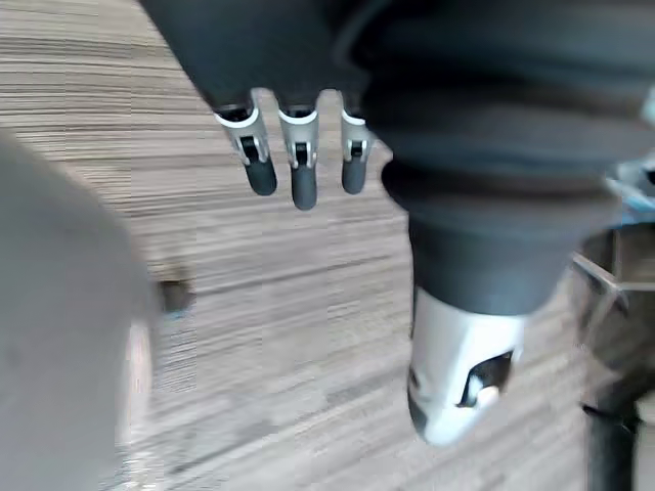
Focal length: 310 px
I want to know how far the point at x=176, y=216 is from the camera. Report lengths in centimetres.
53.1

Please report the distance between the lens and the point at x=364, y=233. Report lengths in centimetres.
70.1

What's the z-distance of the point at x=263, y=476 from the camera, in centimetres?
54.8

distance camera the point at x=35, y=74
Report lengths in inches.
18.5

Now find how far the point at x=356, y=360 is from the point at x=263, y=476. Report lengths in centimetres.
26.3

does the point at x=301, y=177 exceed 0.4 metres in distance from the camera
No.

